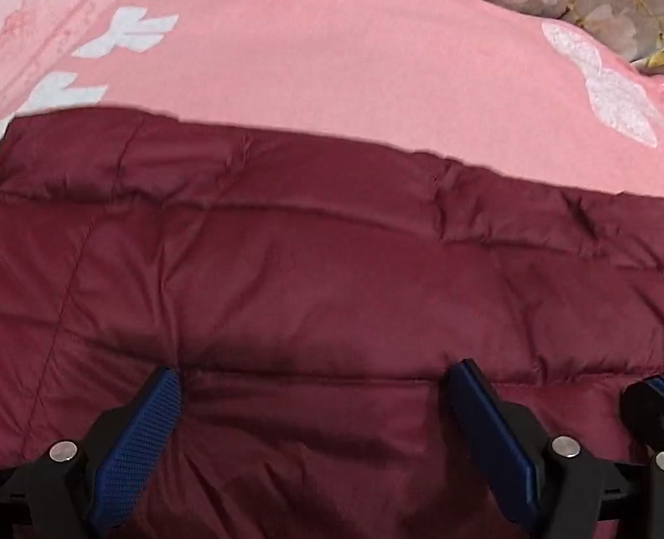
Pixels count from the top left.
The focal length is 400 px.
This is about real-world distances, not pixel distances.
* **the point at <292, 469> to the point at <650, 284> straight line:** 18.9 centimeters.
* **estimated 3D distance, the point at <85, 7> to the point at <592, 422>:** 57.2 centimeters.
* **sensor-to-point at <592, 422> distance:** 11.4 centimeters.
* **camera-to-point at <484, 185> distance:** 17.9 centimeters.
* **the point at <388, 318> vs the point at <292, 469> closest:** The point at <292, 469>.
